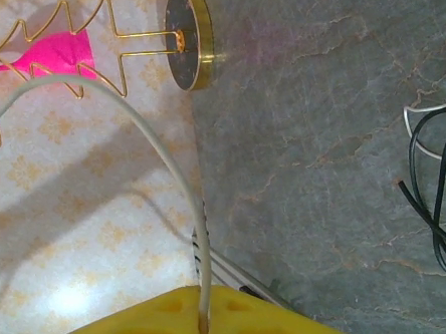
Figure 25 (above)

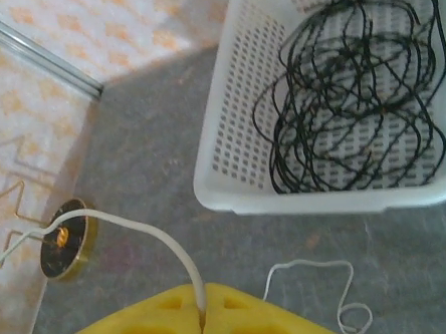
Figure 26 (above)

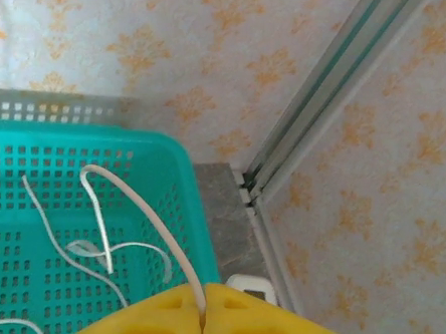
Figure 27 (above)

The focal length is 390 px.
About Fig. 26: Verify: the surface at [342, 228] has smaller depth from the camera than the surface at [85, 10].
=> Yep
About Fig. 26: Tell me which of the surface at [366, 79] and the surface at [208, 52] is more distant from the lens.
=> surface at [208, 52]
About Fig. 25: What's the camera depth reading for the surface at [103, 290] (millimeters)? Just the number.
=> 733
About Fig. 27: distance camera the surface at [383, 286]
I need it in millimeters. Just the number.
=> 392
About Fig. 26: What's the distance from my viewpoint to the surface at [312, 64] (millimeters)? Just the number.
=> 488
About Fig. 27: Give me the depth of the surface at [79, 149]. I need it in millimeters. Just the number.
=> 352
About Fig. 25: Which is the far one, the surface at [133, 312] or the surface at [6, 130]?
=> surface at [6, 130]
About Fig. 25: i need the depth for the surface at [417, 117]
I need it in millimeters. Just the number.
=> 274
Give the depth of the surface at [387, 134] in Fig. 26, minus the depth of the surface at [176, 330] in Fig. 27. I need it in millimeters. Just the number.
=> 349
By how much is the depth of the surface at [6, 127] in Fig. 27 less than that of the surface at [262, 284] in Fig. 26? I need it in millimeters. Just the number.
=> 136
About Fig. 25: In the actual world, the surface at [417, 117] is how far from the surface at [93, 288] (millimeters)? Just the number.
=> 641
